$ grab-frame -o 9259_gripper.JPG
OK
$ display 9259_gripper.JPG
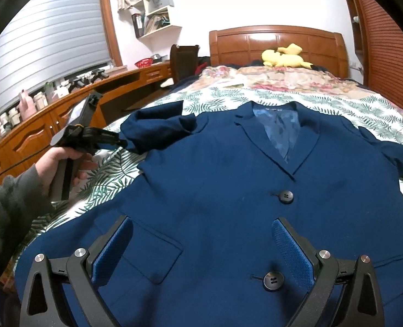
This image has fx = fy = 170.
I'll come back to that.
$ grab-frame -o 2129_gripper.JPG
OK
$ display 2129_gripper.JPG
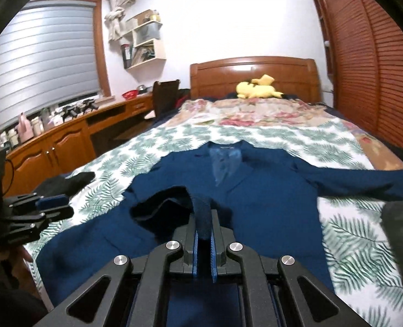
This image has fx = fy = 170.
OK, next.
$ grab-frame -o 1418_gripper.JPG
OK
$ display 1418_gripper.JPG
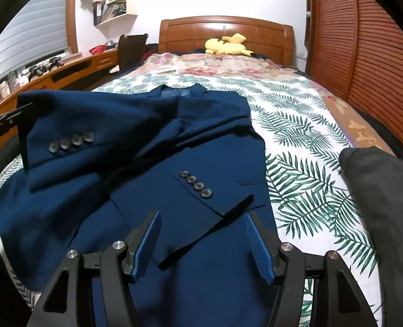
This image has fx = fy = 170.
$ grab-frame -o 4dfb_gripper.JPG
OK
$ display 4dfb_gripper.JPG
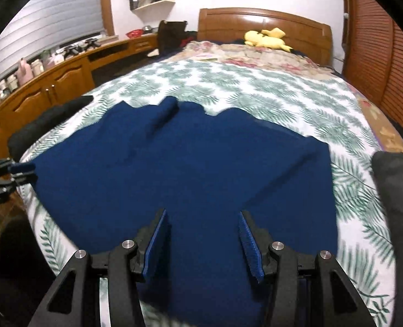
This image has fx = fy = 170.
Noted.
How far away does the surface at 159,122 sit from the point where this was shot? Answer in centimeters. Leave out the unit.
30.1
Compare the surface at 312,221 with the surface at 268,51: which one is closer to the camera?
surface at 312,221
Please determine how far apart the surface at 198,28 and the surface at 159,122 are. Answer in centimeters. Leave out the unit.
187.0
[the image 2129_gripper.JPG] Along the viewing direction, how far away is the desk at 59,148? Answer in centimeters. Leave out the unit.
88.1
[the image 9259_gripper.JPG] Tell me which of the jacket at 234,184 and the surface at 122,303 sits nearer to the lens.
surface at 122,303
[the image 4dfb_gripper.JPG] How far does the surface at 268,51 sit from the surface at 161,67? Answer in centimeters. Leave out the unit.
96.5
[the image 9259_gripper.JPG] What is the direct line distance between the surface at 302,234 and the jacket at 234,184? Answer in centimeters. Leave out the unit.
10.8
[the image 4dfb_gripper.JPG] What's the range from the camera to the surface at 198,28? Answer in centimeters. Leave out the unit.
147.1
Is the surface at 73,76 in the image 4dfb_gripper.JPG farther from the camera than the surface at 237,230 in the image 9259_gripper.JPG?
Yep.
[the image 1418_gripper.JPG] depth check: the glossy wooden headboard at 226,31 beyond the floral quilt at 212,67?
Yep.
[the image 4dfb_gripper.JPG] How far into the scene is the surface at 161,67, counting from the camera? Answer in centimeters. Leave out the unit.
79.3
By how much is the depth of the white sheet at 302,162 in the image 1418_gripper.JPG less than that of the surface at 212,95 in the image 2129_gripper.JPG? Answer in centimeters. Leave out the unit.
151.1
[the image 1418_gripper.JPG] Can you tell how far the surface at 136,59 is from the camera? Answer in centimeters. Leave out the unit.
128.9
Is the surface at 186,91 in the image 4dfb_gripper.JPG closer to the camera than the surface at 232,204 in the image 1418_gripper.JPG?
Nope.
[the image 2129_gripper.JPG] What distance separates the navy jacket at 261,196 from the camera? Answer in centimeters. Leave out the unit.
34.4
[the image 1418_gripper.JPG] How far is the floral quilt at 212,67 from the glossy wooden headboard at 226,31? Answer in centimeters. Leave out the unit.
68.7
